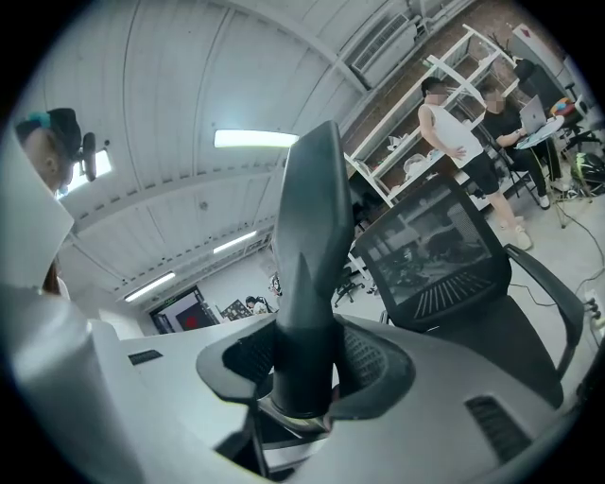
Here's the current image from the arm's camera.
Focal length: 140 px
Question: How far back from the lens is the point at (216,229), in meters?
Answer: Roughly 3.256 m

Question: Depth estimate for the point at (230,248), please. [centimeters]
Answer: Roughly 456.1 cm

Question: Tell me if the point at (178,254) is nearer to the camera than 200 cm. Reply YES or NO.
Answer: NO

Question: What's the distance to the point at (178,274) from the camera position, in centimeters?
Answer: Roughly 335.1 cm

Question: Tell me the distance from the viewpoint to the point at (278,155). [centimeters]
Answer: Roughly 254.1 cm

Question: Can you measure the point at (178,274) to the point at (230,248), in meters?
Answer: Roughly 1.848 m

